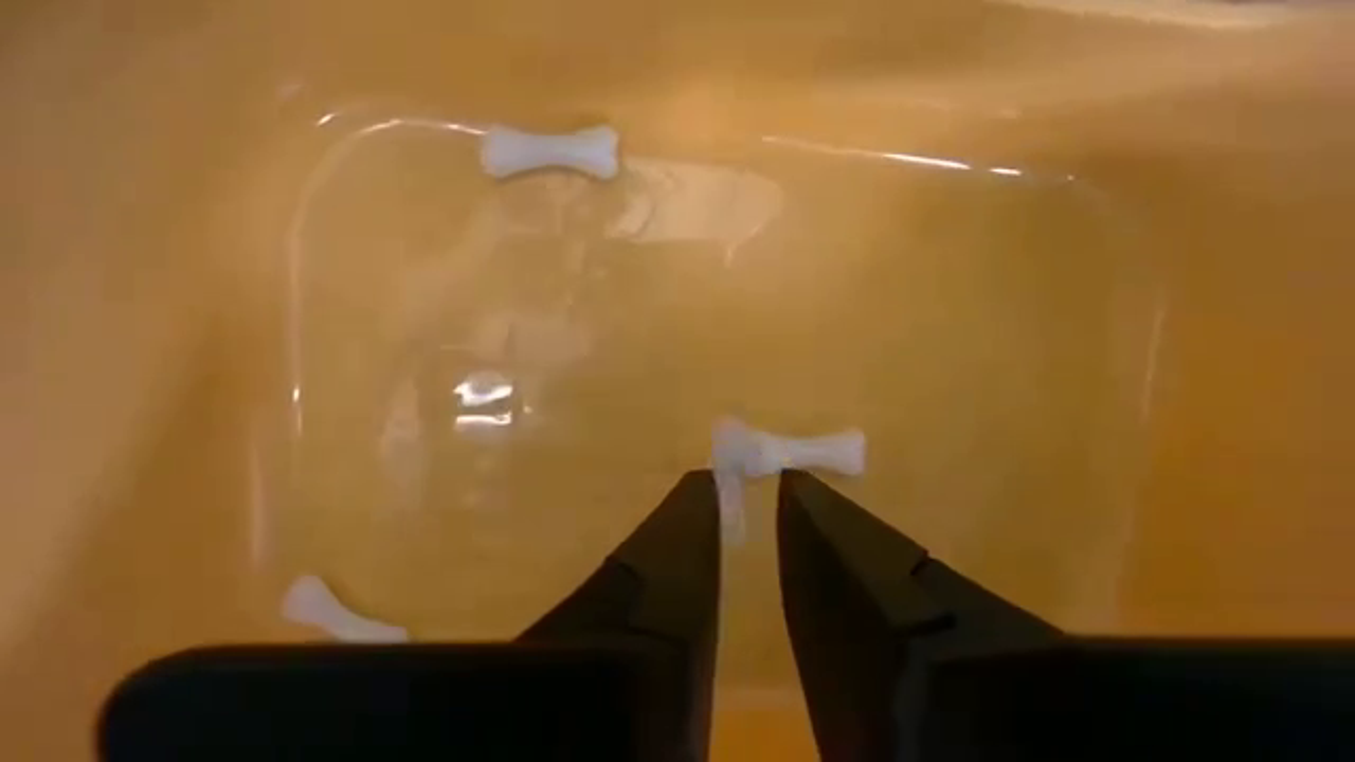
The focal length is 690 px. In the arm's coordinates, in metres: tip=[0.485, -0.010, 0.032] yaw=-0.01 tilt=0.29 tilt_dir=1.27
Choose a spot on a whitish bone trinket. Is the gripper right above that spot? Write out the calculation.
Whitish bone trinket: at (795, 449)
Where the gripper would land: (729, 459)
Gap right in the picture ≈ 0.014 m
Gap up in the picture ≈ 0.002 m
Picture right, in the arm's axes = (cos(yaw), sin(yaw)) = (cos(-0.01), sin(-0.01)) = (1.000, -0.010)
Picture up, in the arm's axes = (-sin(yaw), cos(yaw)) = (0.010, 1.000)
Move = gap right × picture right + gap up × picture up = 0.014 × (1.000, -0.010) + 0.002 × (0.010, 1.000) = (0.014, 0.002) m
Target = tip + move = (0.485, -0.010) + (0.014, 0.002) = (0.499, -0.008) m
Length of the move = √(0.014² + 0.002²) = 0.014 m
Lined up (within 0.02 m)? 0.014 < 0.02, so yes
